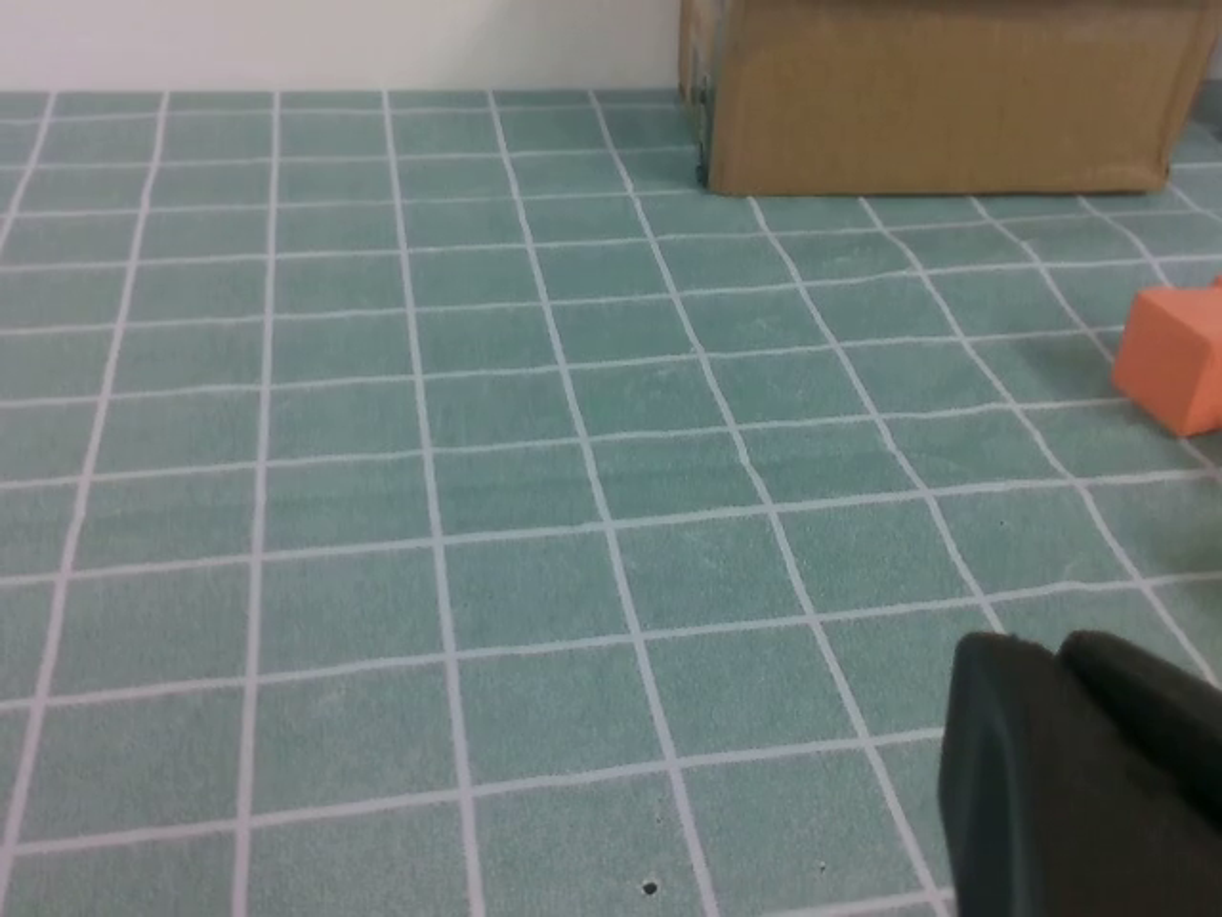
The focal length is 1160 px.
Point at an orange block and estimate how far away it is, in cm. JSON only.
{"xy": [1169, 363], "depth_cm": 36.6}
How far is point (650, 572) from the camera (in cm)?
31.9
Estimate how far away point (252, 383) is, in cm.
37.5
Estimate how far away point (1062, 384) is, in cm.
39.7
